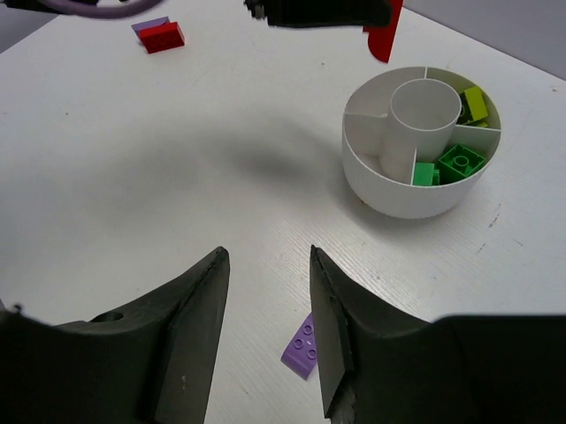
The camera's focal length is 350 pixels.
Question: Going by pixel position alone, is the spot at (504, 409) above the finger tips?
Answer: no

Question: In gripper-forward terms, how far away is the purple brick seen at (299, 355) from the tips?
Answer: 2.5 cm

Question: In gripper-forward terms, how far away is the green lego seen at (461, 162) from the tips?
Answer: 18.0 cm

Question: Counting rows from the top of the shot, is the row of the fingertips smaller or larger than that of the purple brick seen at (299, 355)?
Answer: smaller

